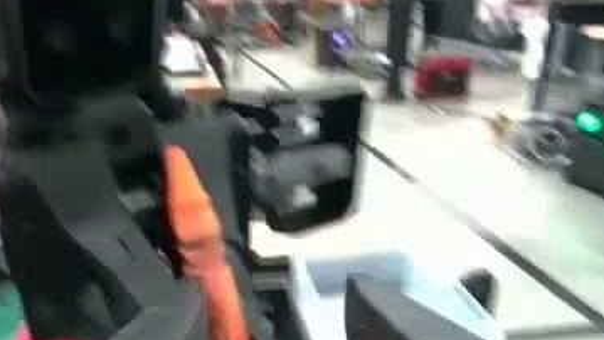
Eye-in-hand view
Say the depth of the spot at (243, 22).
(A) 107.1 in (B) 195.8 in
(B)
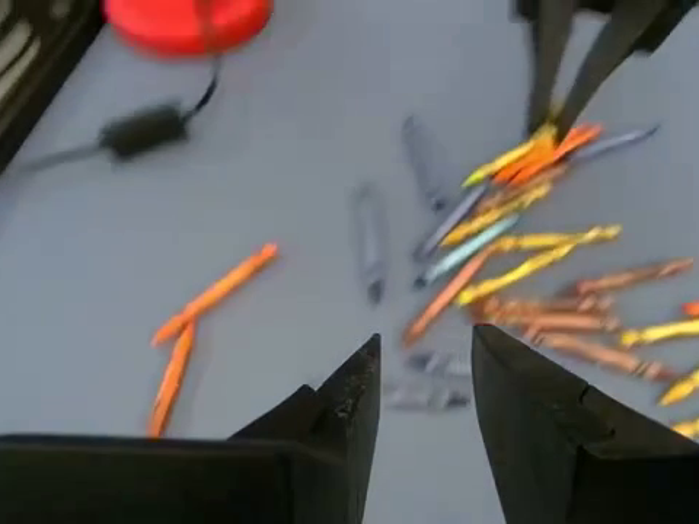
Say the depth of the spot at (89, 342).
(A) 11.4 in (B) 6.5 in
(A)
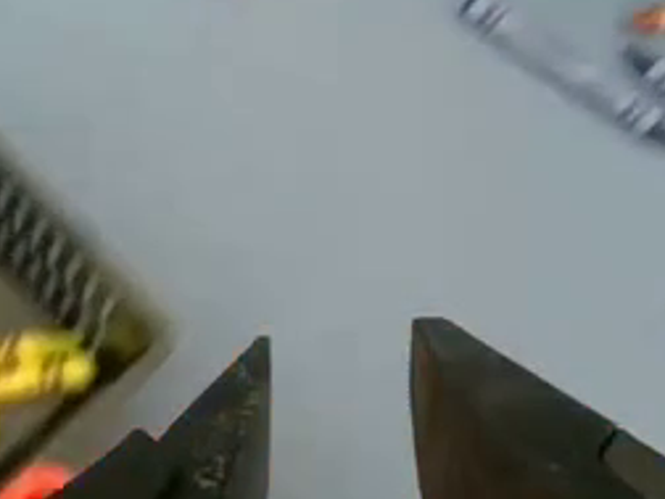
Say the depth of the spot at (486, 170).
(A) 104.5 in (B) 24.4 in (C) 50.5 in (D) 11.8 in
(D)
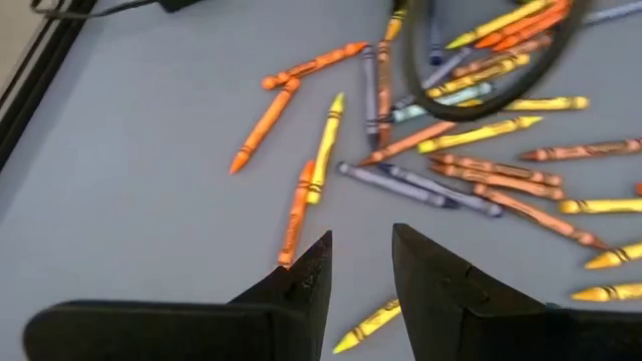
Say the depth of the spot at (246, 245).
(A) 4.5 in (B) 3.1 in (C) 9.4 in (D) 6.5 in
(C)
